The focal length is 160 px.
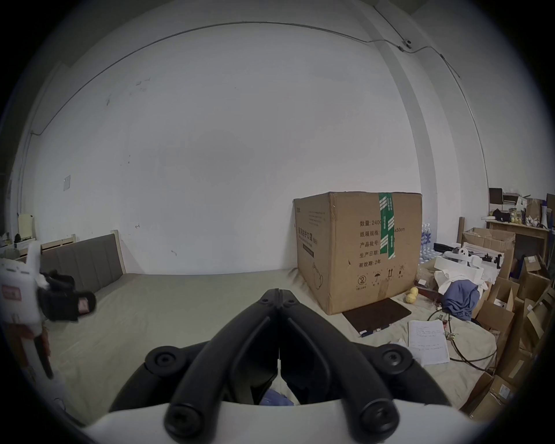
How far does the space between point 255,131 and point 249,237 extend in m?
0.773

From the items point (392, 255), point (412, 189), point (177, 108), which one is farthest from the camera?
point (412, 189)

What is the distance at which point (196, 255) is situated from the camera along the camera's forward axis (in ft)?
3.615

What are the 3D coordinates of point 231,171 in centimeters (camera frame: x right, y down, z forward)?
(-32.0, -35.5, 108.6)

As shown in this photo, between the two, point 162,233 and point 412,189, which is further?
point 412,189

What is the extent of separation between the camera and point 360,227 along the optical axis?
0.567 meters

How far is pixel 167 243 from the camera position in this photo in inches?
41.83

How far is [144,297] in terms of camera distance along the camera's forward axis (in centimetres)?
68.2

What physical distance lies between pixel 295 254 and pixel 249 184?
0.608m

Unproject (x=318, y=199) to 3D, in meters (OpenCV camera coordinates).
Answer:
(0.171, -0.094, 0.666)

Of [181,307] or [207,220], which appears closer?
[181,307]

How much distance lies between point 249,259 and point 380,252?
85.7cm

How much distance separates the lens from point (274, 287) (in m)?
0.888

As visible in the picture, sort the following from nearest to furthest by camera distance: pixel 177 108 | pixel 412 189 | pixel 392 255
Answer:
pixel 392 255 → pixel 177 108 → pixel 412 189

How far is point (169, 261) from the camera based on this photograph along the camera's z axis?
107.3 centimetres

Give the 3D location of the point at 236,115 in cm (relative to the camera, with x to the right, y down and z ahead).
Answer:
(-30.3, -80.0, 104.6)

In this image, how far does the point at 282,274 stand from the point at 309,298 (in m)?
0.344

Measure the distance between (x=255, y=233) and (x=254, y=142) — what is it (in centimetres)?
65.6

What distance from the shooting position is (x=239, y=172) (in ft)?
3.591

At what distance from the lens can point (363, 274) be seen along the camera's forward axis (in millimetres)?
587

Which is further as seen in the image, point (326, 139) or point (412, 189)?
point (412, 189)

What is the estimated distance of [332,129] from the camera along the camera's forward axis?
1137mm

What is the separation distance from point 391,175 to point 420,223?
83.6 cm
